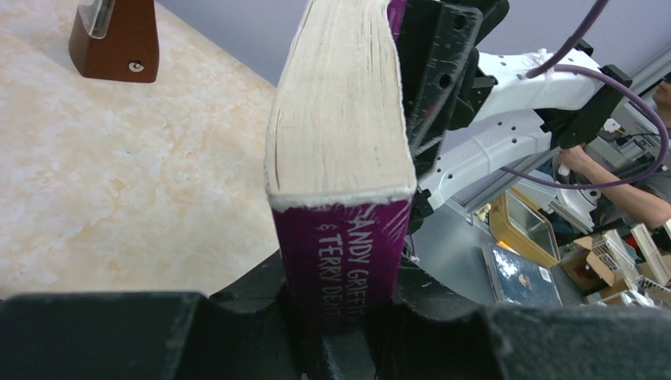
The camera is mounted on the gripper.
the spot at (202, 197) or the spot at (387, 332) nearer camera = spot at (387, 332)
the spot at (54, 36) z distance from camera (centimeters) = 52
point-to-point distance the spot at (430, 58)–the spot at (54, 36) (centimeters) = 60
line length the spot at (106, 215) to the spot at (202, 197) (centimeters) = 12
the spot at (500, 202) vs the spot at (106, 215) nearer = spot at (106, 215)
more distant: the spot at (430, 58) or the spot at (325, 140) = spot at (430, 58)
